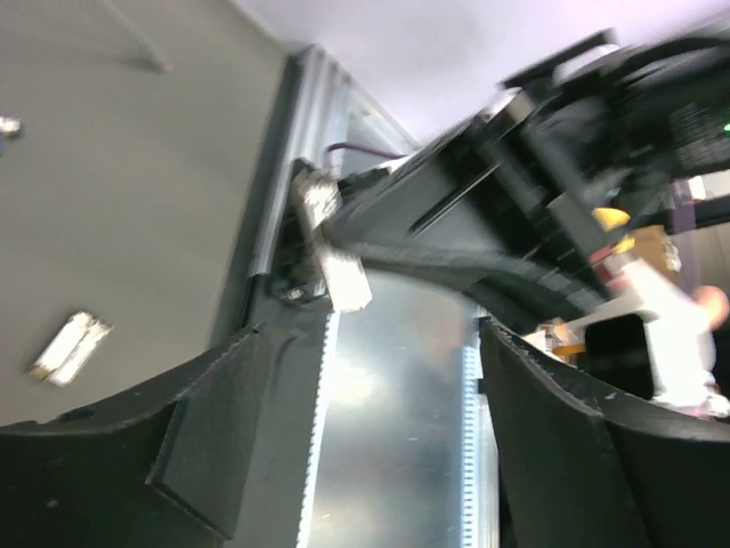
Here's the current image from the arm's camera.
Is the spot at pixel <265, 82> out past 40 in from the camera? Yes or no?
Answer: no
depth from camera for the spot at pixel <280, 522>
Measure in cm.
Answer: I'd estimate 45.7 cm.
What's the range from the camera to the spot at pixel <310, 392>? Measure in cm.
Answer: It's 52.6 cm away.
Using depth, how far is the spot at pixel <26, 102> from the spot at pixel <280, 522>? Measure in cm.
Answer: The distance is about 44.8 cm.
